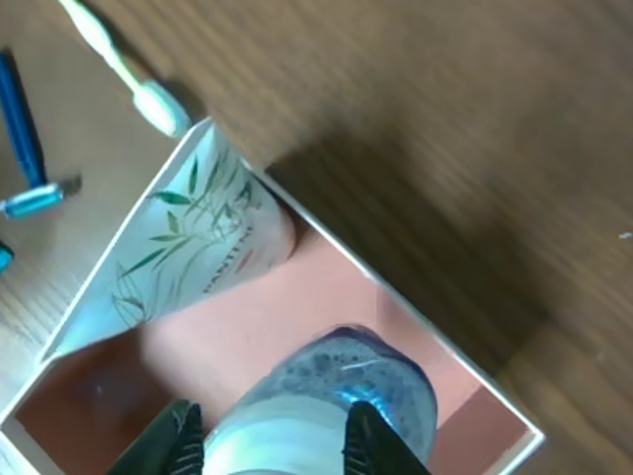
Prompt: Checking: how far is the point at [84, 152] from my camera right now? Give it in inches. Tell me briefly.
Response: From the viewpoint of this photo, the point at [84, 152] is 13.6 in away.

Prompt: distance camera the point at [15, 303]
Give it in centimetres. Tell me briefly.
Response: The distance from the camera to the point at [15, 303] is 35.1 cm.

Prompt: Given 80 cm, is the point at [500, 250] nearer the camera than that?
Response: Yes.

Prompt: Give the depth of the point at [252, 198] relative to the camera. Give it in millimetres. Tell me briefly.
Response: Along the camera's viewing axis, the point at [252, 198] is 182 mm out.

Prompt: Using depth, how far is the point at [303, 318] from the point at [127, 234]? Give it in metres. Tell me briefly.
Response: Taking depth into account, the point at [303, 318] and the point at [127, 234] are 0.215 m apart.

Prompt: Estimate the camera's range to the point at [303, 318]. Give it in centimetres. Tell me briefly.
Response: From the lens, the point at [303, 318] is about 33.7 cm away.

